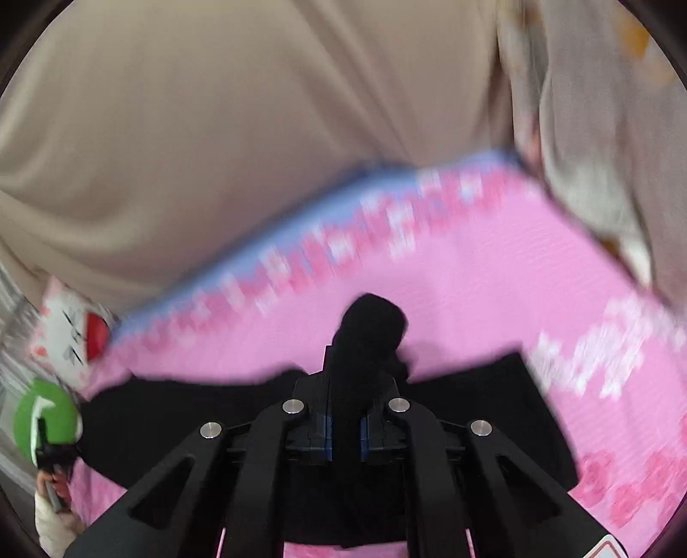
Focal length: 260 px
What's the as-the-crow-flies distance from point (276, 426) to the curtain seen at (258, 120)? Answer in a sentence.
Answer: The curtain seen at (258, 120) lies at a distance from point (276, 426) of about 36.2 cm.
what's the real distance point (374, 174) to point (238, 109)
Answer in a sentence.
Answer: From point (374, 174) to point (238, 109) it is 25.6 cm.
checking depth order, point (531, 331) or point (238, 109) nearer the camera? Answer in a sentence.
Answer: Looking at point (531, 331) and point (238, 109), what sits nearer the lens is point (531, 331).
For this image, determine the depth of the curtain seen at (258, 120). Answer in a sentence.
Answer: Looking through the camera, the curtain seen at (258, 120) is about 29.4 cm away.
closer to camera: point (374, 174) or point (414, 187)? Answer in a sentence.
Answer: In the depth comparison of point (374, 174) and point (414, 187), the closer one is point (414, 187).
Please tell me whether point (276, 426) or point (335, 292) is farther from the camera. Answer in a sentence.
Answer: Looking at point (276, 426) and point (335, 292), the one further back is point (335, 292).
